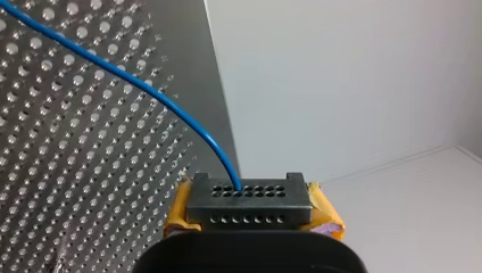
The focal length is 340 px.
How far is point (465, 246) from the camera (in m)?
1.050
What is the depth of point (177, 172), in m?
0.404
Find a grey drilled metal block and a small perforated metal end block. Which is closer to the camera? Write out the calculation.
Grey drilled metal block: at (99, 150), depth ≈ 36.6 cm
Small perforated metal end block: at (269, 206), depth ≈ 10.9 cm
Depths: 10.9 < 36.6
Closer to the camera: small perforated metal end block
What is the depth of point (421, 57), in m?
1.204
